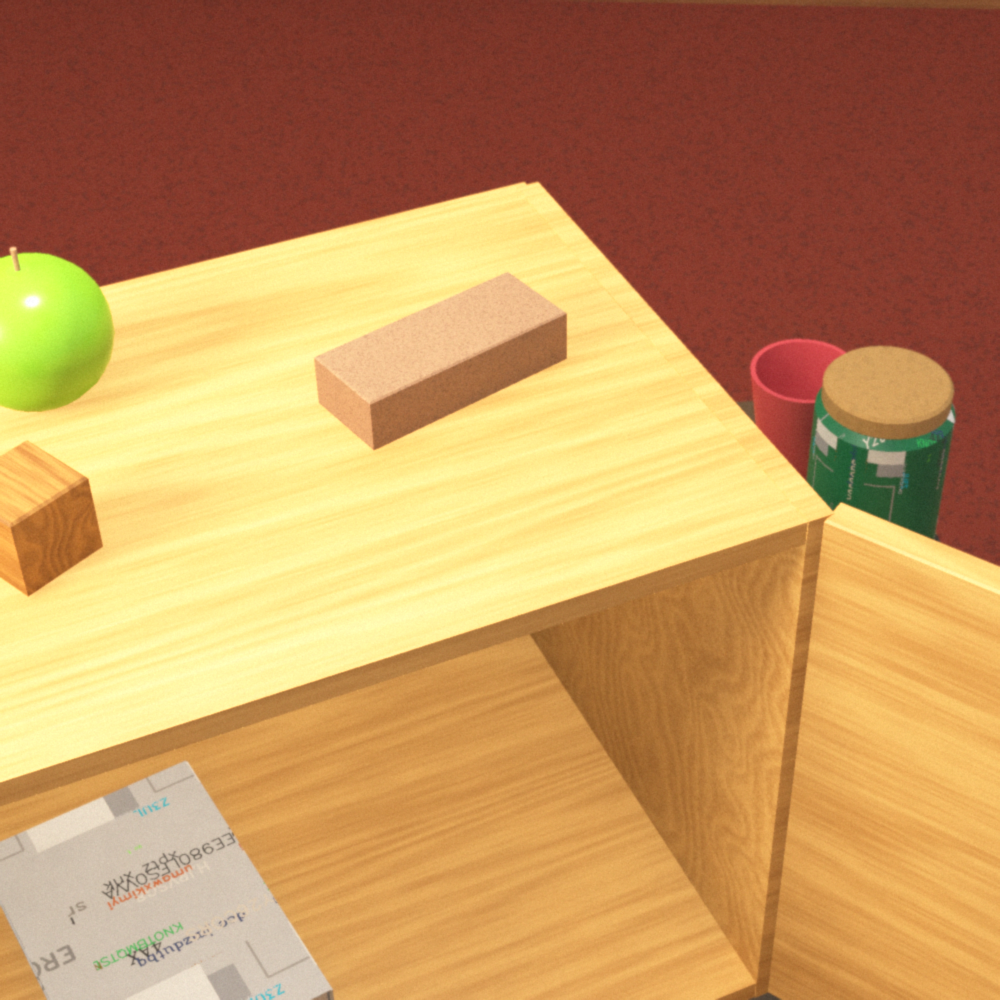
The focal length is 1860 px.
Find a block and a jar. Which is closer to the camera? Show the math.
Block: pixel (43, 518), depth ≈ 69.0 cm
Jar: pixel (883, 436), depth ≈ 107.9 cm
Compare the depths: 69.0 < 107.9
Closer to the camera: block
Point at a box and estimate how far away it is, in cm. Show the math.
Position in the image: (440, 359)
Endpoints: (328, 410), (559, 308)
Size in the image = √((559 - 328)² + (410 - 308)²) = 253 px
Actual size ≈ 10.8 cm
Depth = focal length × actual size / size in the image = 1860 × 10.8 / 253 = 79.4 cm
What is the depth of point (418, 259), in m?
0.875
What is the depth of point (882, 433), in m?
1.078
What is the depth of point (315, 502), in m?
0.741
